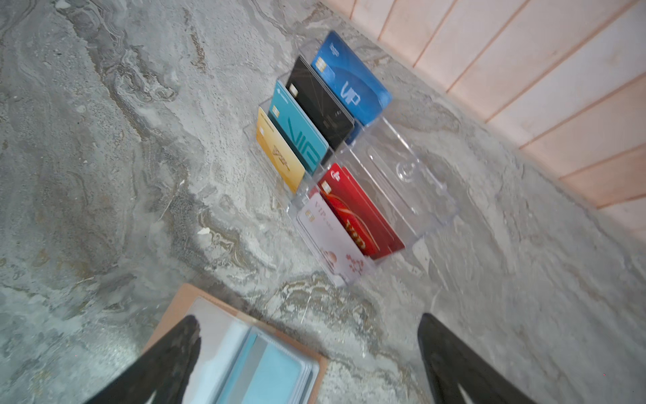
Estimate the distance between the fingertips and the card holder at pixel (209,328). My estimate: 16 cm.
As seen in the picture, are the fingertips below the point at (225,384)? No.
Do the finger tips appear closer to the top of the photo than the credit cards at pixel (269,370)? Yes.
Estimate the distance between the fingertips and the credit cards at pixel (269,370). My estimate: 14 cm.
